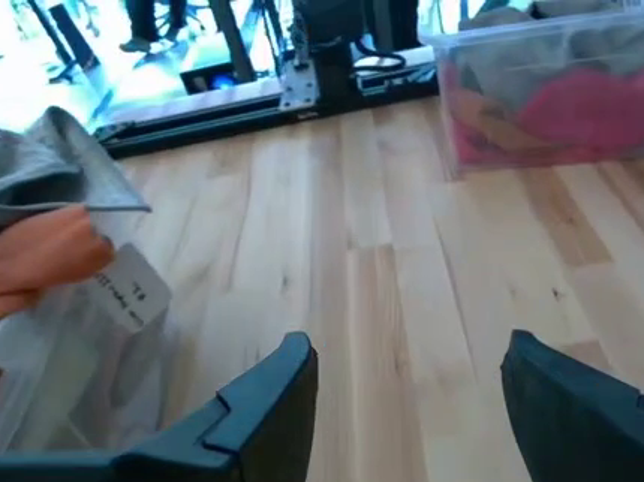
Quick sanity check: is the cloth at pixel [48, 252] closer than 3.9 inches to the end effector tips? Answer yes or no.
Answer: No
